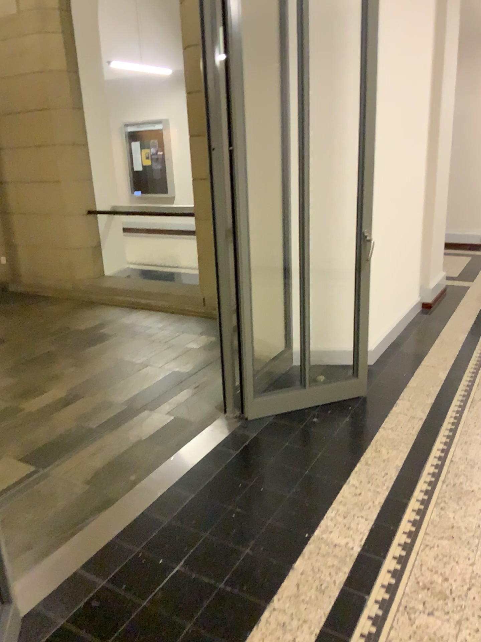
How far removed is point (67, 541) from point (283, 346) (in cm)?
207

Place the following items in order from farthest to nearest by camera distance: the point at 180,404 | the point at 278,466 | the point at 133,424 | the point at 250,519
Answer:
the point at 180,404
the point at 133,424
the point at 278,466
the point at 250,519

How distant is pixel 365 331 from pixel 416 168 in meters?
1.88

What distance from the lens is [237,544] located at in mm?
2201

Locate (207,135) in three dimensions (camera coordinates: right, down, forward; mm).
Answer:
(-165, -936, 2789)

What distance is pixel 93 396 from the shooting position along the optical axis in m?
3.66

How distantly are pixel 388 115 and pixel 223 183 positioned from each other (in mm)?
1851

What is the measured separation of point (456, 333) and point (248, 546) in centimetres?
294

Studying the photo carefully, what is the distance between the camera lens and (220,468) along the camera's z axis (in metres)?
2.73

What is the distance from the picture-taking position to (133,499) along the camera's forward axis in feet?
8.28

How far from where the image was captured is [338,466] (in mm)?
2709

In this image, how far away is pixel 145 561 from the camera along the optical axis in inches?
84.0

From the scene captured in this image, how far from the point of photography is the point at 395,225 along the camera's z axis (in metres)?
4.27

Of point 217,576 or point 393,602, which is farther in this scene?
point 217,576

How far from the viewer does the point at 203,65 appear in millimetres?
2689

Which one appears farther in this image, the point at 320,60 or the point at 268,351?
the point at 268,351

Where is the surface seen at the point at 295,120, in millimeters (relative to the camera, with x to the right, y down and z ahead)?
(352, -1213, 3334)

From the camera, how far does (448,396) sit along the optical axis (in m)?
3.36

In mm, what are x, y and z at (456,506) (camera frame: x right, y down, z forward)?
(963, 856, 2363)

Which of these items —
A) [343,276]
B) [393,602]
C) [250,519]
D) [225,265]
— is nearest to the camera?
[393,602]

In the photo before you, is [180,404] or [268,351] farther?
[268,351]

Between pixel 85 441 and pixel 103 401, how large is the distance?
53 cm

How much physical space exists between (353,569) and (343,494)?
0.46 m
